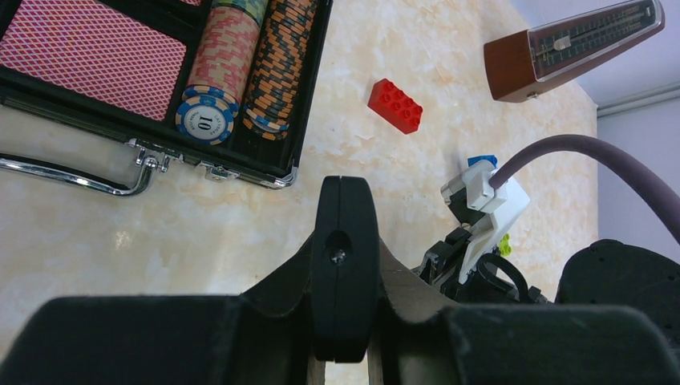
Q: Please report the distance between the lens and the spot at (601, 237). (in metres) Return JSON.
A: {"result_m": 0.771}
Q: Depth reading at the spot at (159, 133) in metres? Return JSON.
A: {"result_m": 0.222}
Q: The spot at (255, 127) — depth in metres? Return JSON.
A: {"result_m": 0.268}
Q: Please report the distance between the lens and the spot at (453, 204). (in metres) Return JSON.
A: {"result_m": 0.231}
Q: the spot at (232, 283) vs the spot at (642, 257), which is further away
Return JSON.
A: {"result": "spot at (232, 283)"}
